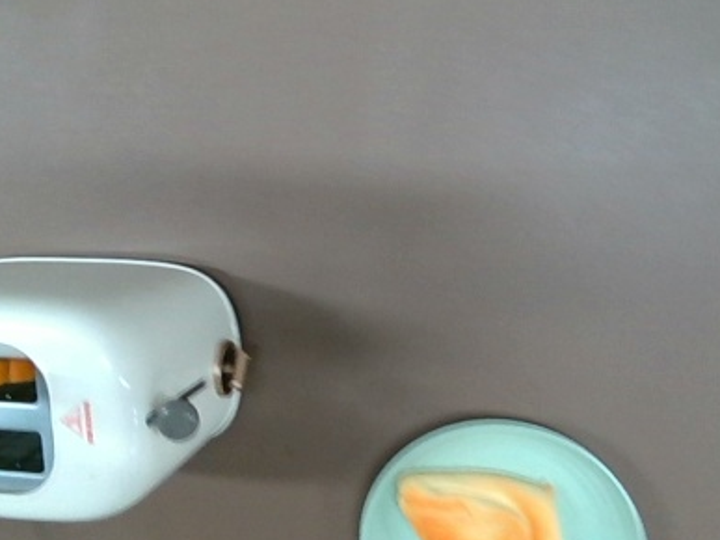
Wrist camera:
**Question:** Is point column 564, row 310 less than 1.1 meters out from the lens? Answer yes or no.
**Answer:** yes

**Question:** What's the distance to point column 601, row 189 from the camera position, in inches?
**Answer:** about 18.6 inches

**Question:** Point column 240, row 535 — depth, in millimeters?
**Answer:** about 563 millimeters

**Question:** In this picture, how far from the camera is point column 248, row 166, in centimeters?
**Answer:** about 51.9 centimeters

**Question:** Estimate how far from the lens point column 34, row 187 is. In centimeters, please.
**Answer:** about 55.4 centimeters

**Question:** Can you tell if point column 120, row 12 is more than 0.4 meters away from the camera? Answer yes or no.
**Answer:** yes

